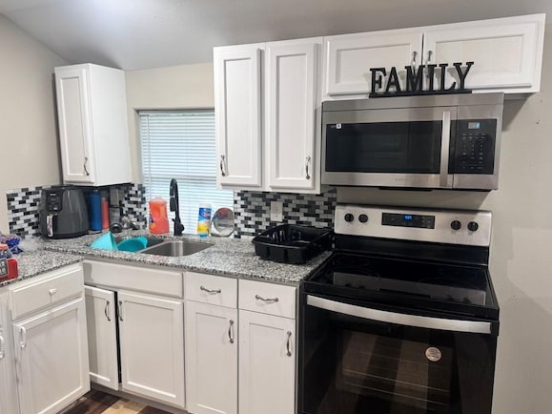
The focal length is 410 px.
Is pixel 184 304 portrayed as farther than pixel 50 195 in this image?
No

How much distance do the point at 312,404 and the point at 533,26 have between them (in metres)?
1.89

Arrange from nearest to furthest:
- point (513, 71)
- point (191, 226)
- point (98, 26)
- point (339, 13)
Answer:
point (513, 71), point (339, 13), point (98, 26), point (191, 226)

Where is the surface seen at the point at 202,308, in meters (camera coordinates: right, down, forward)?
(-0.38, 0.52, 2.12)

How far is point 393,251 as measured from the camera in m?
2.23

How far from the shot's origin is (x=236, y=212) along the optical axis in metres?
2.72

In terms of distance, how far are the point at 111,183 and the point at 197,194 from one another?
23.8 inches

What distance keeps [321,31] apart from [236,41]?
0.52 m

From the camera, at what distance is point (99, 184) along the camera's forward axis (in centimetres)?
276

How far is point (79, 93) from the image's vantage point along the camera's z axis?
2690 millimetres

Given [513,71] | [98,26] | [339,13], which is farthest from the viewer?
[98,26]

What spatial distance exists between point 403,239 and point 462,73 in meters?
0.87

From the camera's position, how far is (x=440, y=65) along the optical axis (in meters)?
1.81

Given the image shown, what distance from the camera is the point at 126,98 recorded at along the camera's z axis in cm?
294

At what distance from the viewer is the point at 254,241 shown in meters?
2.22

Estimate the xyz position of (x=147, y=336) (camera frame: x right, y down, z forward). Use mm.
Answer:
(-719, 721, 2286)

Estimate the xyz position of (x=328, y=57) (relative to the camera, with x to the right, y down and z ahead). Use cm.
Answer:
(26, -73, 203)

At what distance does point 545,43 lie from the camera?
1948 millimetres

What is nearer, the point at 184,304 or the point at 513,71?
the point at 513,71

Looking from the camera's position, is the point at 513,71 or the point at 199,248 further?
the point at 199,248

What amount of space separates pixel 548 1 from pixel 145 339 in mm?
2570

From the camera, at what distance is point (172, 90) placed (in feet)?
9.15

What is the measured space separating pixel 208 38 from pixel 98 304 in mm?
1704
